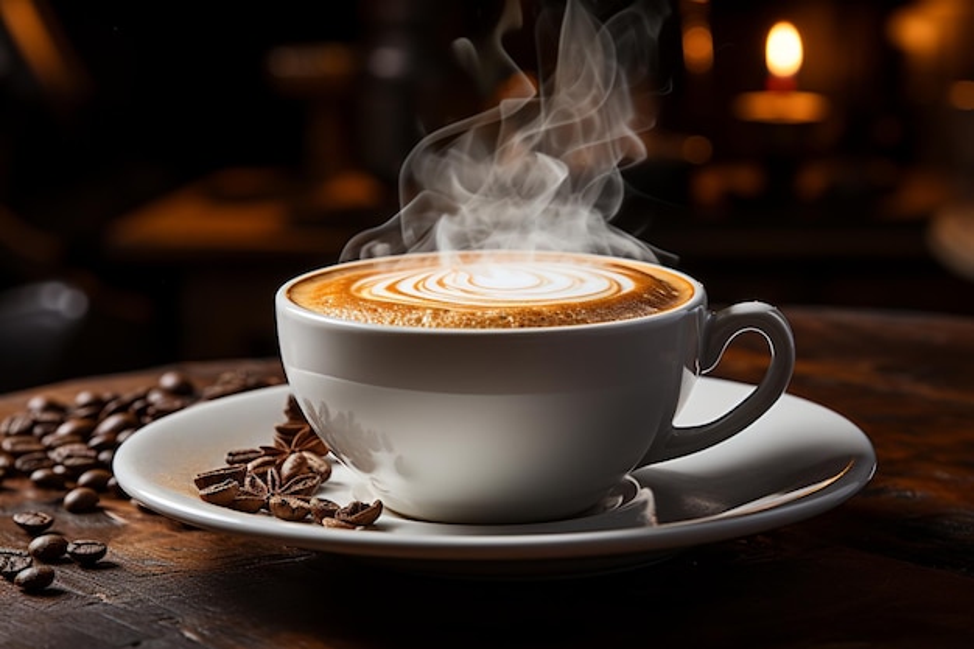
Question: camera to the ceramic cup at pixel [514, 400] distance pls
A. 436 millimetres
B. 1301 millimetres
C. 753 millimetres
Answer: A

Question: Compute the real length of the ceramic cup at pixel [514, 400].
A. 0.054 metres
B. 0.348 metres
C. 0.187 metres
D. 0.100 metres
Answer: D

